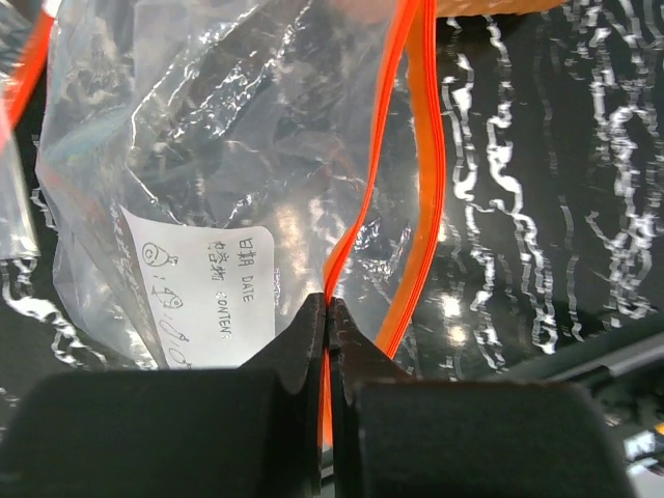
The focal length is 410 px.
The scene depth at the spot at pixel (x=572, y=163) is 38.0 cm.
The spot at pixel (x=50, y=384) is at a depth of 3.5 cm.
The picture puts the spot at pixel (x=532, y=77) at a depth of 36.0 cm.
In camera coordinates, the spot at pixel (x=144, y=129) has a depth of 27.9 cm.
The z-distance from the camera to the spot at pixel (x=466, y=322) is 36.9 cm.
